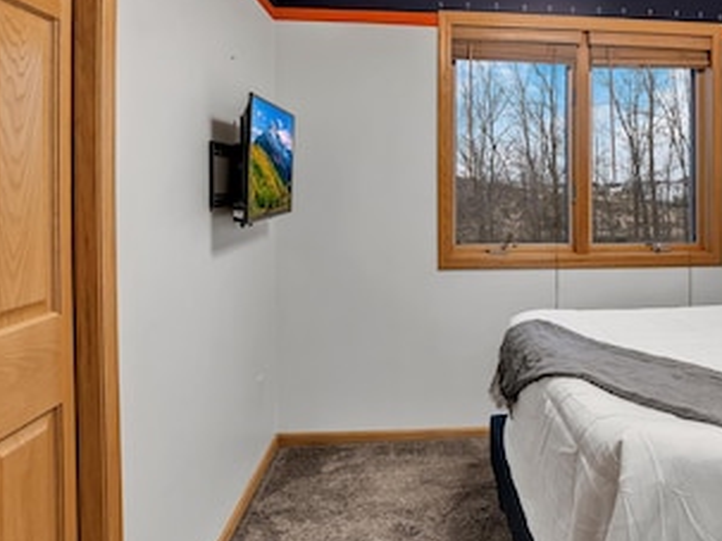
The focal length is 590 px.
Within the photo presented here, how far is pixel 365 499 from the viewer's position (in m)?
2.85

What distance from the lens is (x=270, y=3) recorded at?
3.12 meters

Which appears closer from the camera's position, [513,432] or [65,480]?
[65,480]

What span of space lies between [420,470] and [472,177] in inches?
61.7

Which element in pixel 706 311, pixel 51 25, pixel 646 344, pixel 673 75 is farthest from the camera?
pixel 673 75

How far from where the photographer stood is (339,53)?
323 centimetres

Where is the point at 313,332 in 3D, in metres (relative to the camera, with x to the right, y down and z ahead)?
(-0.21, 0.31, 3.46)

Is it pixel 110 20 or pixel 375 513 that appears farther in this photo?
pixel 375 513

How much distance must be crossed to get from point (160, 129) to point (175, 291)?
510mm

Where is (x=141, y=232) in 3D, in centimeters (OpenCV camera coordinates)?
(-57, -12, 181)

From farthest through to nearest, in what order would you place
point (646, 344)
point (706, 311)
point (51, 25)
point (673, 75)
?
point (673, 75)
point (706, 311)
point (646, 344)
point (51, 25)

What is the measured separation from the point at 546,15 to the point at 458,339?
193cm

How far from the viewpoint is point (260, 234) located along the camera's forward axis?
3.03 m

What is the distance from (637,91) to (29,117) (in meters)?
3.03

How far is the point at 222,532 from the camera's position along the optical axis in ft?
8.54

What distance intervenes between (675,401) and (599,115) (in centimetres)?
225

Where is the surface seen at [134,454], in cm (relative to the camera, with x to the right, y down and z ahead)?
(-56, 47, 185)

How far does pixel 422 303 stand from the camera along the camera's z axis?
3.37 m

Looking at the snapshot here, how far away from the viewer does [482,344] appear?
132 inches

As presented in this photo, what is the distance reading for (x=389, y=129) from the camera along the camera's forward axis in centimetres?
327

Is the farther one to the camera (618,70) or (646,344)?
(618,70)

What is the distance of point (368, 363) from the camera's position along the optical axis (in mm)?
3448

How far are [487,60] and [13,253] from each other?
259 cm
